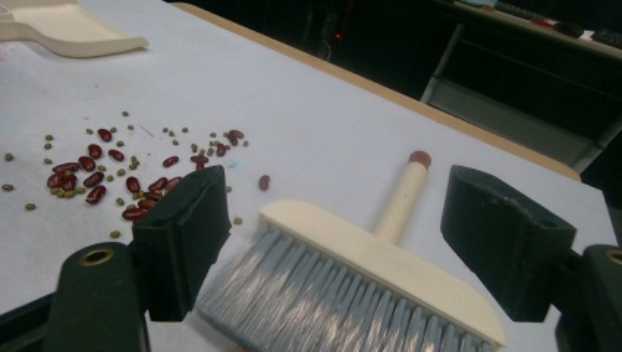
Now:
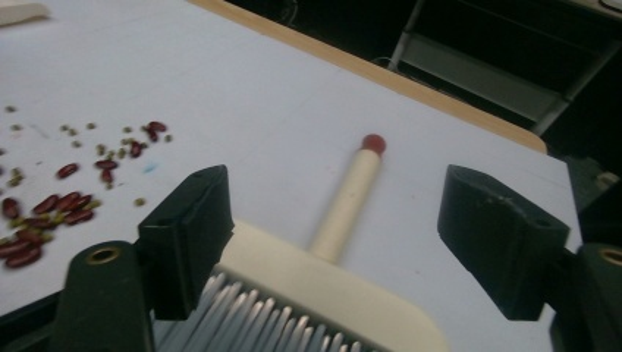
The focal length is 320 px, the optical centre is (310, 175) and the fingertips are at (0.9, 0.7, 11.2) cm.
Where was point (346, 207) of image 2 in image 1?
[401, 205]
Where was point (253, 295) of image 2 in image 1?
[328, 263]
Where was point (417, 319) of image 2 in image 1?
[472, 294]
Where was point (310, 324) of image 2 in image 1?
[377, 290]
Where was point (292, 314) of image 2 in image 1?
[362, 281]
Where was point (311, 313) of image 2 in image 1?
[380, 280]
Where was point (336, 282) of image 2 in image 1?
[400, 258]
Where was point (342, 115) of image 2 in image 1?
[389, 135]
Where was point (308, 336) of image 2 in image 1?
[377, 299]
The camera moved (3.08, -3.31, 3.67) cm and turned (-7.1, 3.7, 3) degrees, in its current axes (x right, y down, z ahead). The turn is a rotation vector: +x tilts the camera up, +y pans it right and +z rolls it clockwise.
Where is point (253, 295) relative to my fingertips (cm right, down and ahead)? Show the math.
Same point in image 1: (328, 263)
Lens distortion: small
Without the rotation = (328, 263) rotated by (7.1, -3.7, -3) degrees = (311, 221)
Shift in y = 221 − 295 = -74 px
Pixels from centre = 221 − 175 = 46 px
Depth = (focal length × move down − pixels from centre × move ahead) ÷ shift = (320 × (-3.31) − 46 × 3.67) ÷ (-74) = (-1059.2 − 168.82) ÷ (-74) = -1228.02 ÷ (-74) = 16.6 cm
Right of the camera = (x − centre x) × depth ÷ focal length = (253 − 310) × 16.6 ÷ 320 = -3.0 cm
Down from the camera = (y − centre y) × depth ÷ focal length = (295 − 175) × 16.6 ÷ 320 = 6.2 cm
From the fingertips = (right, down, depth) − fingertips = (-3.0, 6.2, 16.6) − (0.9, 0.7, 11.2) = (-3.9, 5.5, 5.4) cm
Between the fingers? no
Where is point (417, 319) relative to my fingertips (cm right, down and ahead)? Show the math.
Same point in image 1: (472, 294)
Lens distortion: small
Without the rotation = (472, 294) rotated by (7.1, -3.7, -3) degrees = (446, 240)
Shift in y = 240 − 319 = -79 px
Pixels from centre = 240 − 175 = 65 px
Depth = (focal length × move down − pixels from centre × move ahead) ÷ shift = (320 × (-3.31) − 65 × 3.67) ÷ (-79) = (-1059.2 − 238.55) ÷ (-79) = -1297.75 ÷ (-79) = 16.4 cm
Right of the camera = (x − centre x) × depth ÷ focal length = (417 − 310) × 16.4 ÷ 320 = 5.5 cm
Down from the camera = (y − centre y) × depth ÷ focal length = (319 − 175) × 16.4 ÷ 320 = 7.4 cm
From the fingertips = (right, down, depth) − fingertips = (5.5, 7.4, 16.4) − (0.9, 0.7, 11.2) = (4.6, 6.7, 5.2) cm
Between the fingers? no
